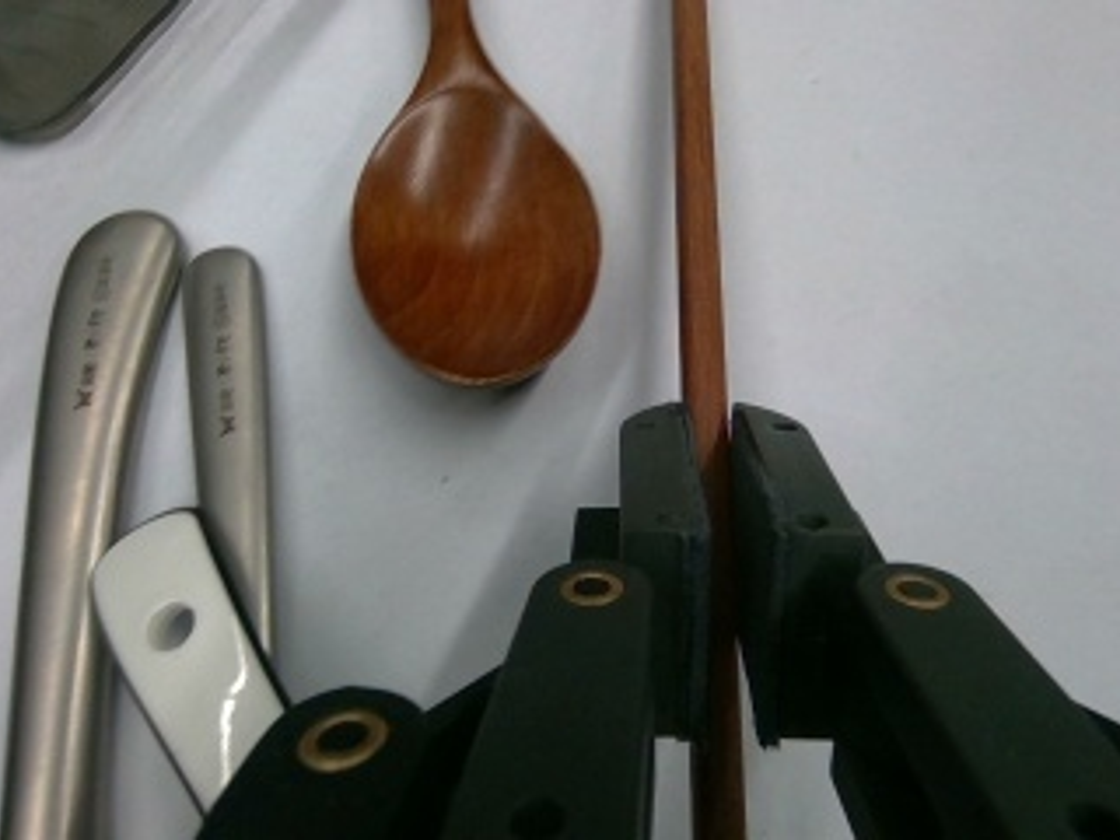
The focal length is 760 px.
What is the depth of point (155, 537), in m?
0.11
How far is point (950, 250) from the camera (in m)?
0.15
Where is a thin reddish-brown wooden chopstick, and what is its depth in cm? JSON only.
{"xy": [719, 778], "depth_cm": 8.1}
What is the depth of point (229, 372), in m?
0.12
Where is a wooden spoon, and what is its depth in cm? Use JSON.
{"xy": [474, 204], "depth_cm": 12.8}
